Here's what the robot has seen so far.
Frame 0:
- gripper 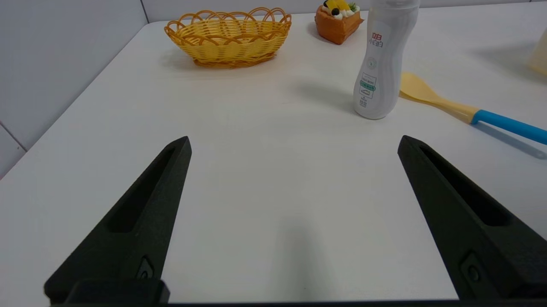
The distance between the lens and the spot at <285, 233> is 204 mm.
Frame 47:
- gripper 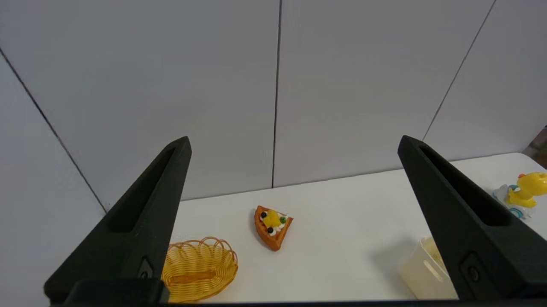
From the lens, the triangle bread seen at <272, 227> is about 575 mm away.
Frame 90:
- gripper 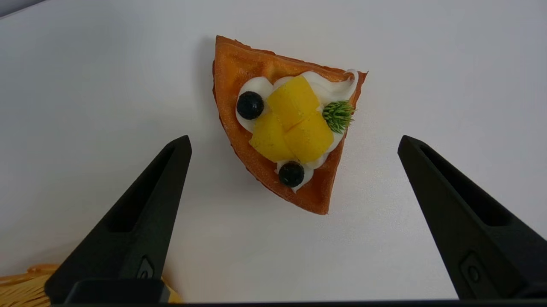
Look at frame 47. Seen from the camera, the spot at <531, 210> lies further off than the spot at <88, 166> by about 132 mm.
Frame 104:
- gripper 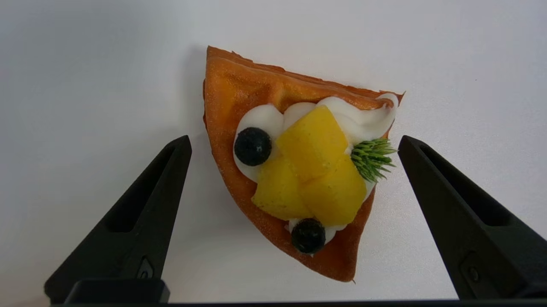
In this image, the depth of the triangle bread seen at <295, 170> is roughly 92 mm.
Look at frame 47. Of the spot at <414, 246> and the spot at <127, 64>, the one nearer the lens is the spot at <127, 64>.
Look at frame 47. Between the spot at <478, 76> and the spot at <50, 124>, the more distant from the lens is the spot at <478, 76>.
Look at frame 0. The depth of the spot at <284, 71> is 396 mm.
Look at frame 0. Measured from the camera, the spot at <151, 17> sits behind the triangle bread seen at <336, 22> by 142 mm.
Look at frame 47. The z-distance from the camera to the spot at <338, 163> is 712 mm.
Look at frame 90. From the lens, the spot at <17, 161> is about 180 mm away.
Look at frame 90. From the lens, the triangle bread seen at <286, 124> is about 126 mm away.
